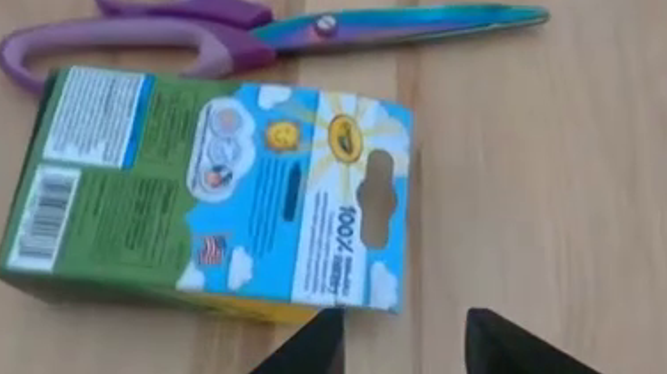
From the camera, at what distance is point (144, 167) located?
0.175 metres

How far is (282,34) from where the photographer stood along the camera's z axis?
0.738ft

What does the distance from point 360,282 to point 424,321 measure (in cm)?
3.5

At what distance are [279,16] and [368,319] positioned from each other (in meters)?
0.129

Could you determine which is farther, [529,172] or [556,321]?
[529,172]

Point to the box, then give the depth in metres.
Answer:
(213,195), 0.171 metres

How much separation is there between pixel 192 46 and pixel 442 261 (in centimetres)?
12.4

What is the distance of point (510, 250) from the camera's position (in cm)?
19.5

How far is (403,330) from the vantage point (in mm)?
182

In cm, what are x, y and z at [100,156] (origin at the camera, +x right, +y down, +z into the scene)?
(-7.0, -0.9, 17.6)

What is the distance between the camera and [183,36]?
0.223 meters

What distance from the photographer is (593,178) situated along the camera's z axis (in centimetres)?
20.8

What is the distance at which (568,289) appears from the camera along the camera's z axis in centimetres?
18.9

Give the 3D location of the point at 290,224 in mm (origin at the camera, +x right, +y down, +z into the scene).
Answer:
(-13, 11, 168)

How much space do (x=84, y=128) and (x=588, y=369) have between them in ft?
0.517

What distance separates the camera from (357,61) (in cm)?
23.0

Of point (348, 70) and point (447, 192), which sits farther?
point (348, 70)

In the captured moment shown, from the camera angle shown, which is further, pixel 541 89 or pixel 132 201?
pixel 541 89
